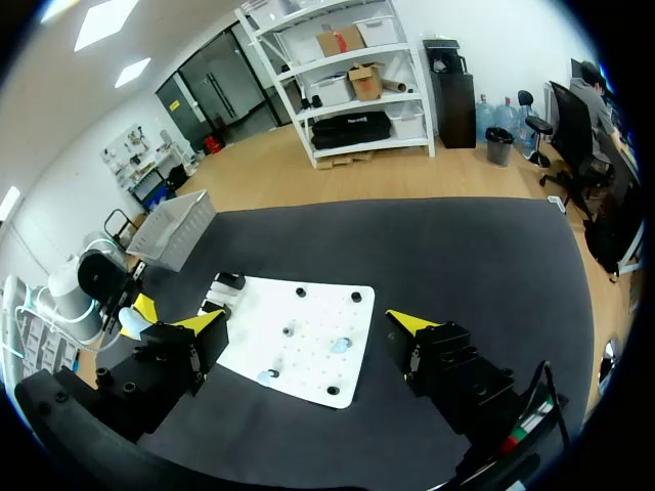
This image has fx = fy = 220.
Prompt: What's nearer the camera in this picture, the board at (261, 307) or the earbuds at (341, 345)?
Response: The earbuds

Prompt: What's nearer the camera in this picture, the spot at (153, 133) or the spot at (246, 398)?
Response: The spot at (246, 398)

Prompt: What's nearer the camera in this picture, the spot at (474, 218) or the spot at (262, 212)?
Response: The spot at (474, 218)

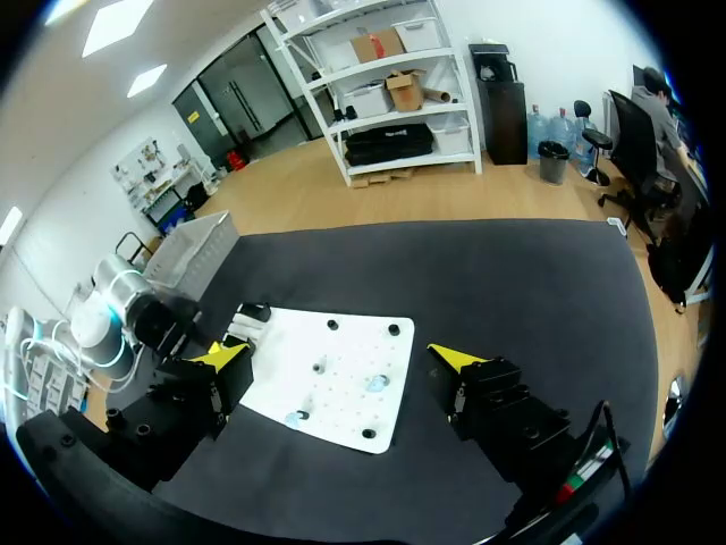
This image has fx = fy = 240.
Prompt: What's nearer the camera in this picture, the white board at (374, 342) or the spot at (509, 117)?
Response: The white board at (374, 342)

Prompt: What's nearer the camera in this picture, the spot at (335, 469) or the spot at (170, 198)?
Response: The spot at (335, 469)

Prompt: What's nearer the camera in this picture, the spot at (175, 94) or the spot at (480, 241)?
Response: The spot at (480, 241)

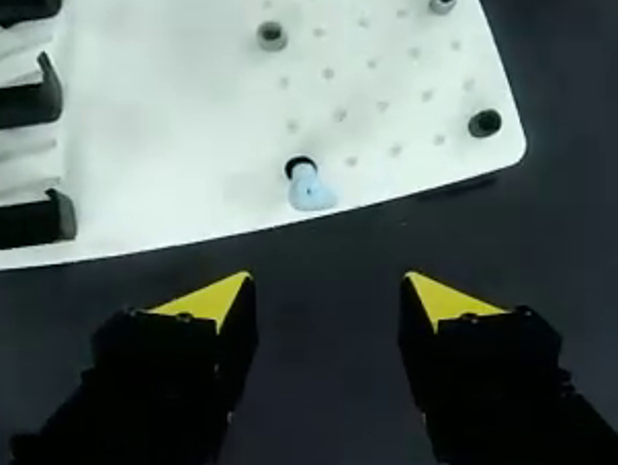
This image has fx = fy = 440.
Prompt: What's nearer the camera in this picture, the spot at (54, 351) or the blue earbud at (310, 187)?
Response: The blue earbud at (310, 187)

